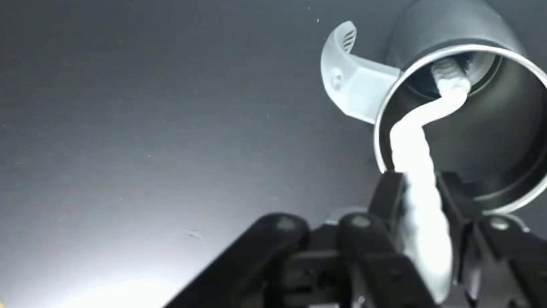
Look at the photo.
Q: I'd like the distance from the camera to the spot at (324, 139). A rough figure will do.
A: 19 inches
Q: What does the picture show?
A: A black gripper is at a white, twisted object that reaches into a grey metal cup-like container with a pale handle, lying on a dark surface.
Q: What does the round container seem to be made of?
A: Metal, possibly stainless steel
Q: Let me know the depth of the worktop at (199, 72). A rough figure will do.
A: 19 inches
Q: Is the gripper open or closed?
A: The gripper appears to be closed around a white twisted object.
